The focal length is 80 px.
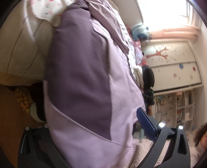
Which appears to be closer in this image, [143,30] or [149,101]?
[149,101]

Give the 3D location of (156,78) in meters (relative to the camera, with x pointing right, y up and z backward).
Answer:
(1.196, 0.173, -1.512)

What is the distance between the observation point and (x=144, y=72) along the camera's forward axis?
2.903 feet

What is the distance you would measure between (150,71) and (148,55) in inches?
44.50

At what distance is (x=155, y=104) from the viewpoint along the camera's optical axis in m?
1.519

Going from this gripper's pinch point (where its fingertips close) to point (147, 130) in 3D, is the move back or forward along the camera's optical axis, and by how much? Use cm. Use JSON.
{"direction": "back", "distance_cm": 6.1}

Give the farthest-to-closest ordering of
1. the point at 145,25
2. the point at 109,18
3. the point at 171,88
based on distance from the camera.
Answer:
the point at 171,88 > the point at 145,25 > the point at 109,18

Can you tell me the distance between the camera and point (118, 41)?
376 millimetres

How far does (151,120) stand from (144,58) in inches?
58.21

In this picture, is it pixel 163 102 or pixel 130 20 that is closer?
pixel 130 20

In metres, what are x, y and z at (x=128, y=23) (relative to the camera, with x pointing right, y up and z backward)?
(0.455, 1.185, -1.103)

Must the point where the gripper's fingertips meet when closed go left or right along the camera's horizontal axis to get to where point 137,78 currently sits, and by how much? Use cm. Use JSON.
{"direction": "right", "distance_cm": 43.1}

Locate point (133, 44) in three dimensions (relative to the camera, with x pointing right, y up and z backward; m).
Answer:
(0.501, 0.708, -1.157)

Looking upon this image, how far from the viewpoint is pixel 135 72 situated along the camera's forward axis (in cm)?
93.9

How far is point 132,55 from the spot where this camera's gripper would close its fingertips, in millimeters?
1215

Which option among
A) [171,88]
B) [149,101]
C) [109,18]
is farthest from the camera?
[171,88]

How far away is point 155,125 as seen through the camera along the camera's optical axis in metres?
0.062

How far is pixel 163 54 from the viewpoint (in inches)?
56.28

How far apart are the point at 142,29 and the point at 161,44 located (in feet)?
2.850

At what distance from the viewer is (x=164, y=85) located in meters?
1.383

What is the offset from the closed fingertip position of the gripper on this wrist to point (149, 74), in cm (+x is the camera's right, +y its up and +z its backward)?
(56.7, 18.1, -72.8)

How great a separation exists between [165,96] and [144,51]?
1.339 meters

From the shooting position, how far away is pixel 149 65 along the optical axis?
162.5cm

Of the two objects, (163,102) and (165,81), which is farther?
(163,102)

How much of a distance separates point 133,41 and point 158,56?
0.856 meters

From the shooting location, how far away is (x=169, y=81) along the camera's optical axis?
4.389ft

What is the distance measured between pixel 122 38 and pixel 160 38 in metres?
1.666
